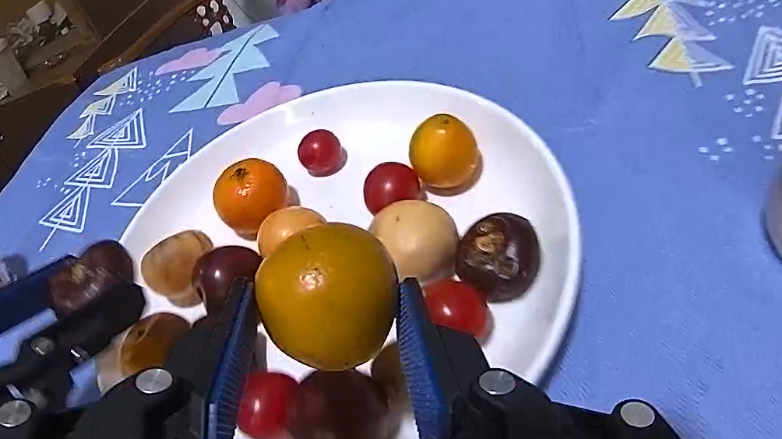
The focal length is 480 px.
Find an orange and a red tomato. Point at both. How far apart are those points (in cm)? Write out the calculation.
Orange: at (248, 189), depth ~ 26.8 cm
Red tomato: at (322, 157), depth ~ 29.7 cm
Offset across the image ~ 4.5 cm
Depth offset = 29.7 - 26.8 = 2.9 cm
Straight-line distance = sqrt(offset across the image**2 + depth offset**2) = sqrt(4.5**2 + 2.9**2) = 5.4 cm
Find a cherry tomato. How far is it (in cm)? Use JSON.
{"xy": [266, 393], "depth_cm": 17.6}
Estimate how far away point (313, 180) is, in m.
0.305
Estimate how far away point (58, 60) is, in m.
1.133
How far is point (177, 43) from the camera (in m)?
1.187
